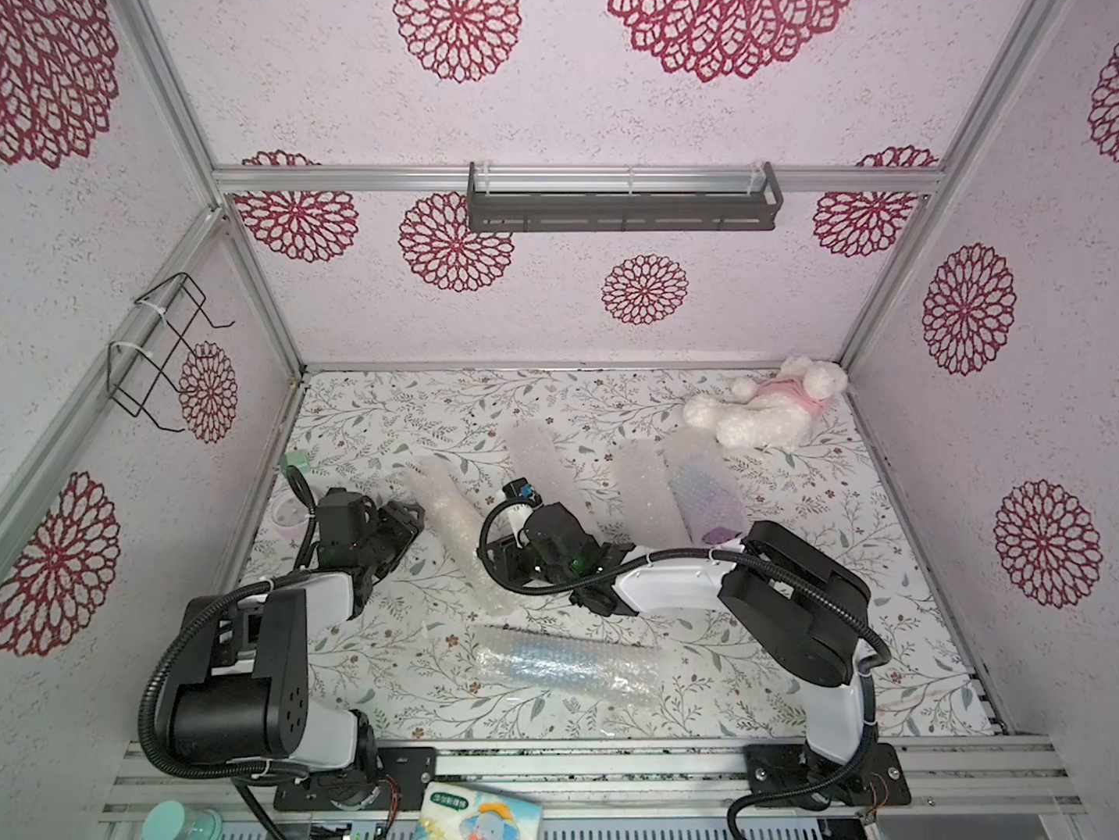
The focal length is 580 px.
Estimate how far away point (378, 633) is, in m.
0.88
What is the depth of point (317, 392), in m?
1.20
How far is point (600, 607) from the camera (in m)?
0.69
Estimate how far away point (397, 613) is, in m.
0.90
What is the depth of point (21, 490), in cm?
60.4
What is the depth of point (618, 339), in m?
1.24
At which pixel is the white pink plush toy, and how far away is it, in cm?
(767, 415), 101.0 cm
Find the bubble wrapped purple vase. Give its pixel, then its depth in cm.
(708, 495), 93.0 cm
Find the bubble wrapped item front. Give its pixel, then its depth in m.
(632, 671), 0.803 m
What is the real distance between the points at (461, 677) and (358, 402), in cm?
58.9
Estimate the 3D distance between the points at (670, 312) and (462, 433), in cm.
49.0
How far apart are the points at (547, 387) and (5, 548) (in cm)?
85.0
